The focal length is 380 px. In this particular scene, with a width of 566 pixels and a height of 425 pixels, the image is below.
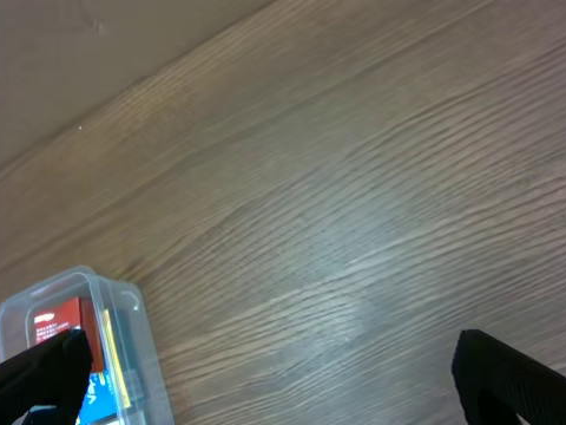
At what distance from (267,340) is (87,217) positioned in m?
0.311

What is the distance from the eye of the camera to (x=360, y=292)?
41.8cm

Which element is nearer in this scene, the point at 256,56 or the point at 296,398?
the point at 296,398

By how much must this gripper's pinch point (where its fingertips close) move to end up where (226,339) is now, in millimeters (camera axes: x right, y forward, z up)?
(-61, 348, -113)

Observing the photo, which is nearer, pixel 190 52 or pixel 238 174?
pixel 238 174

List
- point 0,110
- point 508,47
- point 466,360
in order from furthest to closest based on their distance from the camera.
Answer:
point 0,110 > point 508,47 > point 466,360

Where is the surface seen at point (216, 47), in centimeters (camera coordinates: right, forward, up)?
(-9.6, 54.2, 23.6)

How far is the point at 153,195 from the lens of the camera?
1.681ft

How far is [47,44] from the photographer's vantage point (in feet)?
1.534

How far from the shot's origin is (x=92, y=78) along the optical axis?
53.3cm

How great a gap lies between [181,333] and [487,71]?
468 mm

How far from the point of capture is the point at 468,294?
1.285 feet

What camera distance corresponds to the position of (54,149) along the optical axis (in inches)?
22.72

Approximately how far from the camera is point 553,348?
364 millimetres

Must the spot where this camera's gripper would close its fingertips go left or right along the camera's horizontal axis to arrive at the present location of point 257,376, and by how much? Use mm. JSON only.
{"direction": "left", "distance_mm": 24}

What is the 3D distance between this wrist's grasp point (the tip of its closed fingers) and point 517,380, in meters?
0.053

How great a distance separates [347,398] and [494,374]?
0.357 meters

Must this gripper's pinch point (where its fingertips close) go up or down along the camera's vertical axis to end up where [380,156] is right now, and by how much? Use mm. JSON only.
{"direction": "up", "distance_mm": 99}

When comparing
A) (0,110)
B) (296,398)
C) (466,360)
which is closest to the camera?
(466,360)

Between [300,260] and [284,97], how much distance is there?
21.1 cm

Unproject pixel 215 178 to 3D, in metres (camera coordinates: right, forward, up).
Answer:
(-0.089, 0.494, 0.044)

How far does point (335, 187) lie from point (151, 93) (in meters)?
0.310

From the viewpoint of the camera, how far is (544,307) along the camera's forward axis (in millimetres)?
373

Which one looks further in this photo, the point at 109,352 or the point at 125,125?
the point at 125,125

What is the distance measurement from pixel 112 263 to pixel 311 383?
299 mm

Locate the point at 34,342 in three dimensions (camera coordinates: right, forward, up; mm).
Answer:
(-291, 433, -153)

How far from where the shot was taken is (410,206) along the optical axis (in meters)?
0.425
